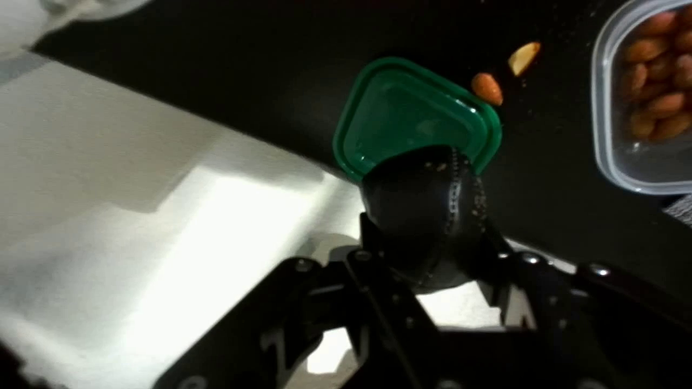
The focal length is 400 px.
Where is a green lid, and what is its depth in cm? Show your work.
Pixel: (412, 111)
Opposite edges: (339, 121), (495, 111)
Size in the image = √((495 - 339)² + (121 - 111)²) = 156 px
Actual size ≈ 9.2 cm
Depth = focal length × actual size / size in the image = 400 × 9.2 / 156 = 23.6 cm
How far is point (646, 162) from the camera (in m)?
0.189
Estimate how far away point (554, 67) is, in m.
0.198
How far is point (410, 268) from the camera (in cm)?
14.7
